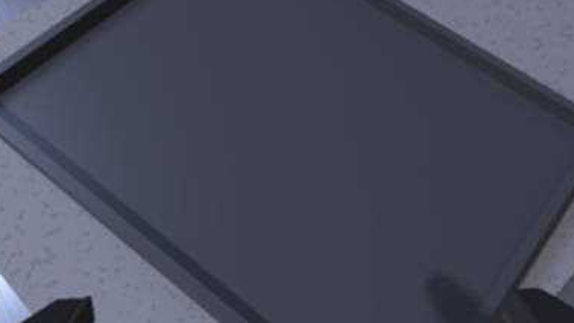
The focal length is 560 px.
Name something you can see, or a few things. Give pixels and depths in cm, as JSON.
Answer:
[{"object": "tray", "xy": [299, 161], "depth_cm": 28.3}]

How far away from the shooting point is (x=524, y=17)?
13.77 inches

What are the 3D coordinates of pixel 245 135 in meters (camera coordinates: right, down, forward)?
(-0.021, -0.013, 0.290)

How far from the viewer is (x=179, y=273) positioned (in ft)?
0.786

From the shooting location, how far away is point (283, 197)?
0.272 metres

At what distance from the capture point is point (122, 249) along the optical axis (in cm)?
25.7

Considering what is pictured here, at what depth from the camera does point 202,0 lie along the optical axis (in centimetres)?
33.8

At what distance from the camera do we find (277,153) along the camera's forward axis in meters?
0.285

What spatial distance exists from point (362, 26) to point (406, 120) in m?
0.069

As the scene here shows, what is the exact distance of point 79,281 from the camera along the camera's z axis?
0.248 metres

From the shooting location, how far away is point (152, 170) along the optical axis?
10.88 inches

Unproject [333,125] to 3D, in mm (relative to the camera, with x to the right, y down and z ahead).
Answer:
(24, -19, 296)
